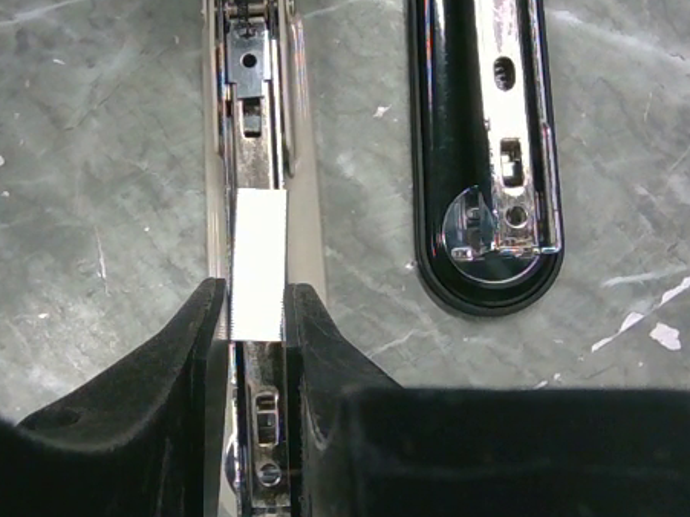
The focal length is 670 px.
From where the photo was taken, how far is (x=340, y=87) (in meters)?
0.201

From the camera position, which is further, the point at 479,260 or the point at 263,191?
the point at 479,260

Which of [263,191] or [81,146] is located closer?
[263,191]

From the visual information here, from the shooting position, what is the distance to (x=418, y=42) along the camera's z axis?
0.197 meters

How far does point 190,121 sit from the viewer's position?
201mm

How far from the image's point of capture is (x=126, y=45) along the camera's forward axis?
0.201m

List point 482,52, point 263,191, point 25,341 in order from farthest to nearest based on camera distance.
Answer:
point 25,341 → point 482,52 → point 263,191

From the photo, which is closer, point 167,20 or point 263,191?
point 263,191

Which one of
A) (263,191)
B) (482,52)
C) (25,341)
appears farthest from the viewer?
(25,341)

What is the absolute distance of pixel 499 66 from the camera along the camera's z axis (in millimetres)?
175

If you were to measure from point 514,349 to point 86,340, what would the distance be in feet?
0.421

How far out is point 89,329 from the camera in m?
0.199

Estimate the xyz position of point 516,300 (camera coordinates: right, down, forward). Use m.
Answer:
(0.048, 0.012, 0.194)

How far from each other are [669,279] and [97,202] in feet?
0.565

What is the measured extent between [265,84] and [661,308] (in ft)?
0.429

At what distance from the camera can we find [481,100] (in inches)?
6.78

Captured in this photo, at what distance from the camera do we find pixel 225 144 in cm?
17.8

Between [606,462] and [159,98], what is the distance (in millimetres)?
191

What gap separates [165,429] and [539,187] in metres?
0.129

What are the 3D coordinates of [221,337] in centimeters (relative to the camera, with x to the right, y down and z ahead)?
(-2.3, 1.4, 12.0)

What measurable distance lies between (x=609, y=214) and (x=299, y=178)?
0.092m

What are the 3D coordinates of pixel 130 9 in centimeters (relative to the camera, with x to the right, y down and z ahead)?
(-6.8, -7.9, 20.1)

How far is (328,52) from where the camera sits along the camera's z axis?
202 mm
